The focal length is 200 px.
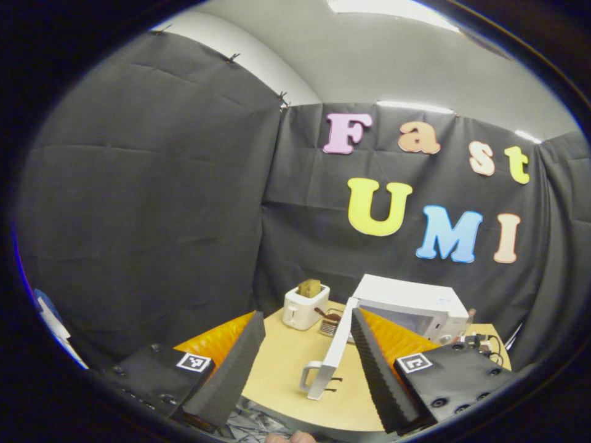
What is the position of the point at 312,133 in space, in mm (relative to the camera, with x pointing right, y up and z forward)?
(103, 668, 1197)

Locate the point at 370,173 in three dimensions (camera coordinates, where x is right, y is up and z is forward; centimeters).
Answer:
(42.5, 31.5, 104.3)

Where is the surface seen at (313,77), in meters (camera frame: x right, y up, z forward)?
(0.194, 2.310, 2.049)

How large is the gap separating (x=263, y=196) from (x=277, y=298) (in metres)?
0.75

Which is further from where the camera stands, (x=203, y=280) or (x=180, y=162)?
(x=203, y=280)

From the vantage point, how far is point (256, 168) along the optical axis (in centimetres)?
112.0

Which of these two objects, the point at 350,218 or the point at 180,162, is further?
the point at 350,218

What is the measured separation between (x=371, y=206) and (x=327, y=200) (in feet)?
0.83

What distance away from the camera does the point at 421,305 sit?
50.1 centimetres

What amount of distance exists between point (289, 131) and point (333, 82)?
5.873ft

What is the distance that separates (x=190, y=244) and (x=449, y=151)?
4.986 feet

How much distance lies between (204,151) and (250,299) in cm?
104.7

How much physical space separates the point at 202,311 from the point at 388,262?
105.3cm

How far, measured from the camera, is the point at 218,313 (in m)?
0.95

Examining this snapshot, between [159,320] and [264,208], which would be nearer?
[159,320]

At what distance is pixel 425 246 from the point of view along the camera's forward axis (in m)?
0.89

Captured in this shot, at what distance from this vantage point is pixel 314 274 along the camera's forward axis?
3.616 ft

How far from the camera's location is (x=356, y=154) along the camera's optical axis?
1.08 meters

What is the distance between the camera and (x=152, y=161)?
0.61m

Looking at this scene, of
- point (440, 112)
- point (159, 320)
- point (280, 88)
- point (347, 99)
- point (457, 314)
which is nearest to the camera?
point (457, 314)

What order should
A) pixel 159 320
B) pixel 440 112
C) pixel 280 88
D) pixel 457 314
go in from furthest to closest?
pixel 280 88 > pixel 440 112 > pixel 159 320 > pixel 457 314

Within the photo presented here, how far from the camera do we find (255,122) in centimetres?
103.9

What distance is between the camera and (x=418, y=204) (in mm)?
924
